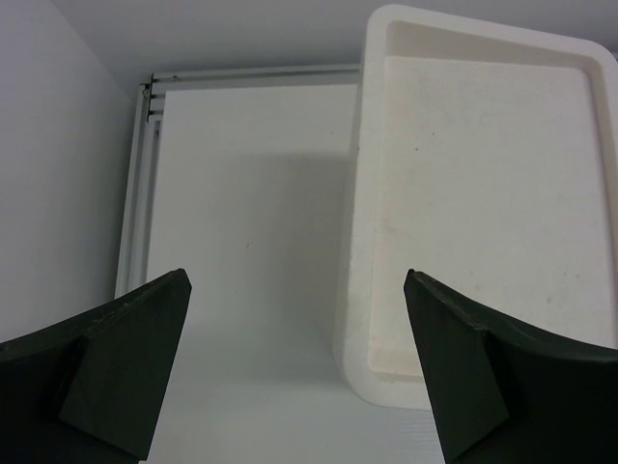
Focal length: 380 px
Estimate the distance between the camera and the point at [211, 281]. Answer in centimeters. 50.0 cm.
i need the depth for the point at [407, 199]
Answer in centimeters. 26.6 cm.
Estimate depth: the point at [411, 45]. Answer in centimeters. 28.5 cm.
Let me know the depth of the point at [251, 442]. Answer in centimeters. 44.8 cm.
